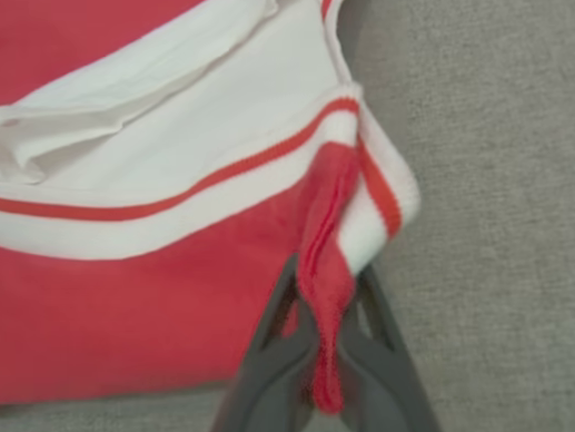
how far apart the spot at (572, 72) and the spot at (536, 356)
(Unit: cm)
roughly 9.2 cm
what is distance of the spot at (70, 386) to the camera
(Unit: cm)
roughly 15.4 cm
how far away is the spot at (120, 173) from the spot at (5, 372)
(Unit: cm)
roughly 6.7 cm
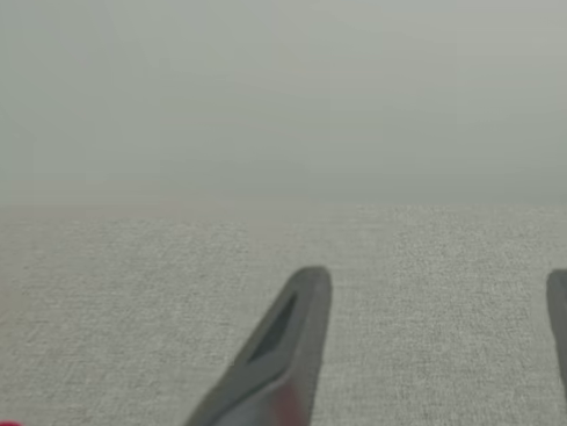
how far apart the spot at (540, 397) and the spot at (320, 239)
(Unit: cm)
roughly 17.3 cm
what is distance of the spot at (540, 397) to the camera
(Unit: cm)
roughly 21.6 cm
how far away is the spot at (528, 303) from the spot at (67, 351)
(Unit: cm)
roughly 21.9 cm
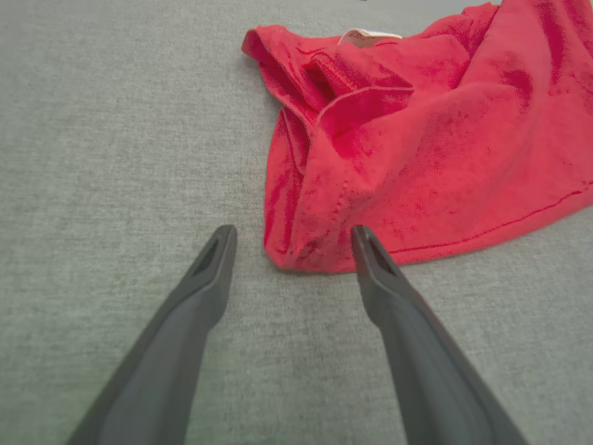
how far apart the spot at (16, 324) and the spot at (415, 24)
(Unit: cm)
roughly 35.5 cm
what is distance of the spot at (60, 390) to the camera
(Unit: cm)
roughly 8.6 cm
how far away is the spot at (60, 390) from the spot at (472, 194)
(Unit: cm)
roughly 16.6 cm
